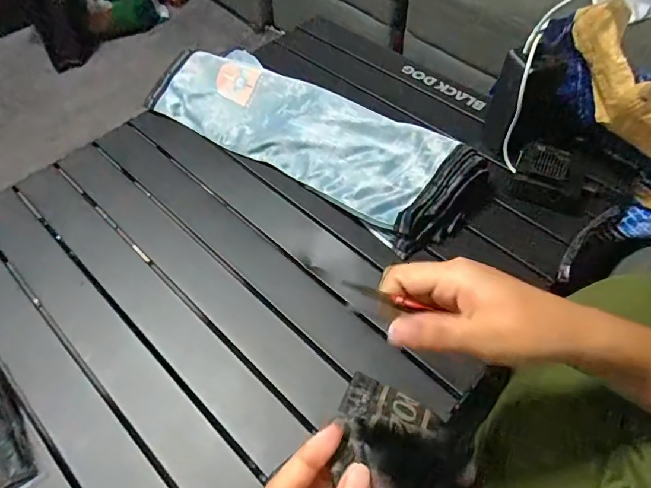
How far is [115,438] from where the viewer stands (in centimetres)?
40.0

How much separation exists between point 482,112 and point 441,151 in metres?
0.173

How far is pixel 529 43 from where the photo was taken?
49.7cm

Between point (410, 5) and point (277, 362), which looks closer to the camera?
point (277, 362)

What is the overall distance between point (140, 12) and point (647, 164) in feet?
5.260

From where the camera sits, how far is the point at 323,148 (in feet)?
1.873

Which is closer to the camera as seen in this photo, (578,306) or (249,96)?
(578,306)

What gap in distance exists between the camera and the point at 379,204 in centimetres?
51.9

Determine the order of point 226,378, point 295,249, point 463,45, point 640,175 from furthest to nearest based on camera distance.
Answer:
point 463,45 > point 640,175 > point 295,249 > point 226,378

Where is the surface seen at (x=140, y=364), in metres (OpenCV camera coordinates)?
(-0.186, 0.122, 0.442)

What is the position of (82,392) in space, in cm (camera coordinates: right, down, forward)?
(-23.4, 14.3, 42.1)

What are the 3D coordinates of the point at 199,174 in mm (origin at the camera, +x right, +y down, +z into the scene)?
(-172, -95, 594)

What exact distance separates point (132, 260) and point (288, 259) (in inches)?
7.14

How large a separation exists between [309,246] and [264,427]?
20.7 centimetres

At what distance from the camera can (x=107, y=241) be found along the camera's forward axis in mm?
528

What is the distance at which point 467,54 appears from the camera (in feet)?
3.355

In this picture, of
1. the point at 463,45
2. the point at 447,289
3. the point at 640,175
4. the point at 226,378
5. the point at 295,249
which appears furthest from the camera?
the point at 463,45

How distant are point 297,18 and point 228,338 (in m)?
1.217

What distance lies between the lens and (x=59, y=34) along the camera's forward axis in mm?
1429

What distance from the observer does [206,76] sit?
65.8 centimetres

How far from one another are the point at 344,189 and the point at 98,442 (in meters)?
0.365

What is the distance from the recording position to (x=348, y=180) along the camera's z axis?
54.0cm
